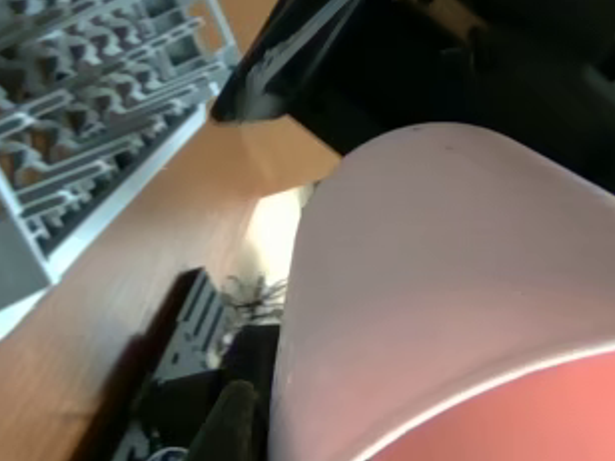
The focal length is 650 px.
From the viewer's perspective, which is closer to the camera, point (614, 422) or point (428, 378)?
point (428, 378)

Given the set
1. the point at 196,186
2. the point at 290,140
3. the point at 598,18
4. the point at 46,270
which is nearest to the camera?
the point at 598,18

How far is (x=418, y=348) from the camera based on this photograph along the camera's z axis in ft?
0.216

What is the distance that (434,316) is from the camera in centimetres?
6.9

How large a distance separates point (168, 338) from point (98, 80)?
0.256 metres

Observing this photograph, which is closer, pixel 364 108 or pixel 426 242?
pixel 426 242

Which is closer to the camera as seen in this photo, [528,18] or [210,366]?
[528,18]

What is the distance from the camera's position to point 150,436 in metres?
0.512

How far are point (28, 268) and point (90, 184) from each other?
202 mm

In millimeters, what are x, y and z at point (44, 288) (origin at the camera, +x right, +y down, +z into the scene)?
(-144, 31, 350)

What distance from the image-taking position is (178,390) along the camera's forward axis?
516mm

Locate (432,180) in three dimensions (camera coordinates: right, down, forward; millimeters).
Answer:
(19, -8, 99)

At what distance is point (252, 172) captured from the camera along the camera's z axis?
39.58 inches

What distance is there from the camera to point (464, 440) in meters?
0.116

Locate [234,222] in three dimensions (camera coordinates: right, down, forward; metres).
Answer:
(-0.100, -0.012, 0.874)

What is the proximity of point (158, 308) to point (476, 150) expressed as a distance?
1.837ft

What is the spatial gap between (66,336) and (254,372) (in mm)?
150

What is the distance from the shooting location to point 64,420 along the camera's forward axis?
0.471 metres

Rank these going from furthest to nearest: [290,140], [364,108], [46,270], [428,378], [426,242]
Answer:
1. [290,140]
2. [46,270]
3. [364,108]
4. [426,242]
5. [428,378]

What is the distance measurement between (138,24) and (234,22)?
280mm

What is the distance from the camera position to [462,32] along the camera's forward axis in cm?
19.6

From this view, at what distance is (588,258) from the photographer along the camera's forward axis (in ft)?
0.225

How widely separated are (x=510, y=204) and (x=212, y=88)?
71.5 cm
